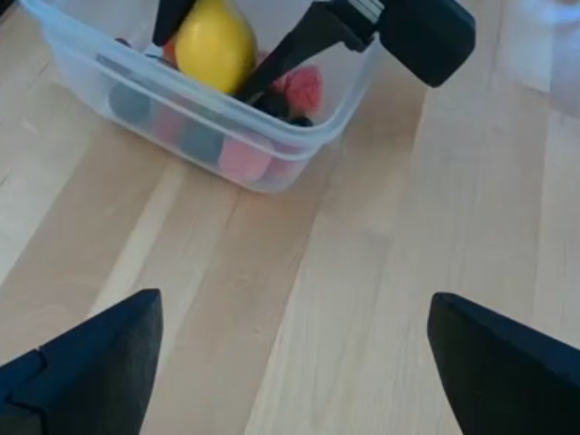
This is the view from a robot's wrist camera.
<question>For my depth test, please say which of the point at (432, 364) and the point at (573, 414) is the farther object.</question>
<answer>point at (432, 364)</answer>
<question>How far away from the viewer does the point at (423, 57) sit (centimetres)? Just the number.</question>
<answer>24.1</answer>
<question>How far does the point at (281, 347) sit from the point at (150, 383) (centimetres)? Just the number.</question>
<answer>17.6</answer>
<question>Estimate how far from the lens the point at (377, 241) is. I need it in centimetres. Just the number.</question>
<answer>31.0</answer>
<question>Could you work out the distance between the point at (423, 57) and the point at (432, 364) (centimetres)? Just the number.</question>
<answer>16.3</answer>
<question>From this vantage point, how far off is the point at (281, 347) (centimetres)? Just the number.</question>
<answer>26.6</answer>
